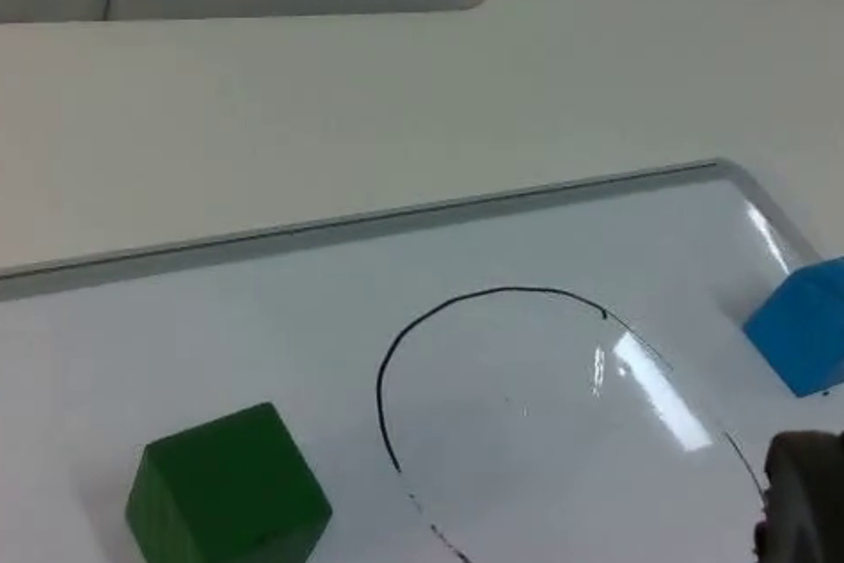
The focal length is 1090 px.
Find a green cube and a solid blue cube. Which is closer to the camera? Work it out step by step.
Green cube: pixel (228, 507), depth: about 36.6 cm
Solid blue cube: pixel (827, 320), depth: about 57.1 cm
Comparison: 36.6 < 57.1
Answer: green cube
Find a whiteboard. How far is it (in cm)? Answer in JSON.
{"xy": [567, 455], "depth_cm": 50.5}
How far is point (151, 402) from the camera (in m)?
0.450
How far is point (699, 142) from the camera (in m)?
0.737
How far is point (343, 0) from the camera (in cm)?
75.0
